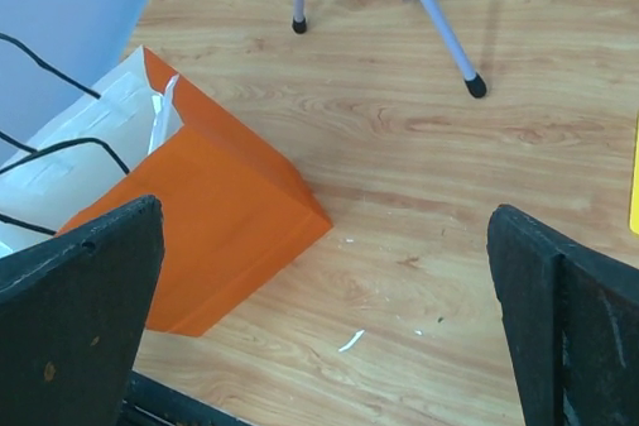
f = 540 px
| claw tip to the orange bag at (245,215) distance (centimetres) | 37.9 |
